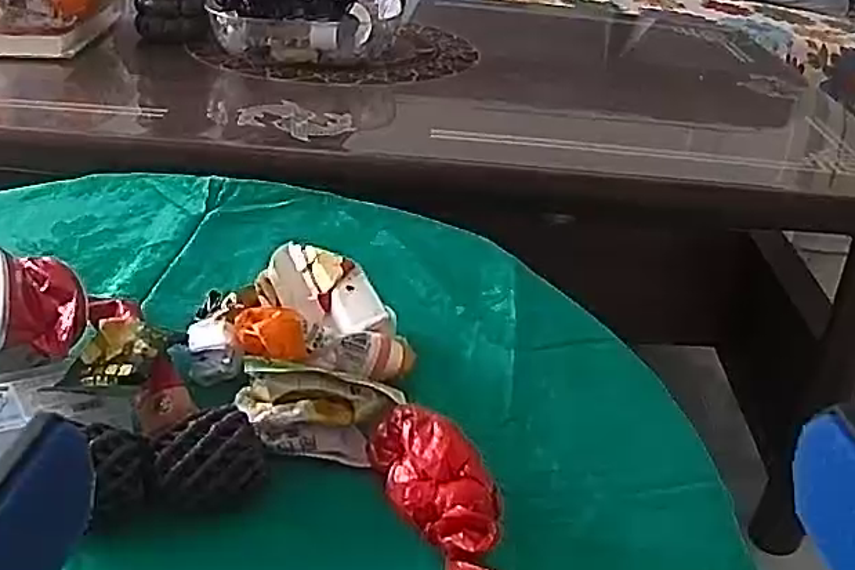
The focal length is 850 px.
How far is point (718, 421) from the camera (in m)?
1.160
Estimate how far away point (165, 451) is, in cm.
36.7
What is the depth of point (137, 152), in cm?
72.1
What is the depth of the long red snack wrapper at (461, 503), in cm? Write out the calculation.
Real size: about 4.2 cm
Edge pixels: (420, 533), (492, 481)
Size in pixels = sqrt((492 - 420)^2 + (533 - 481)^2) = 89 px
Depth = focal length * real size / size in pixels = 850 * 4.2 / 89 = 40.1 cm
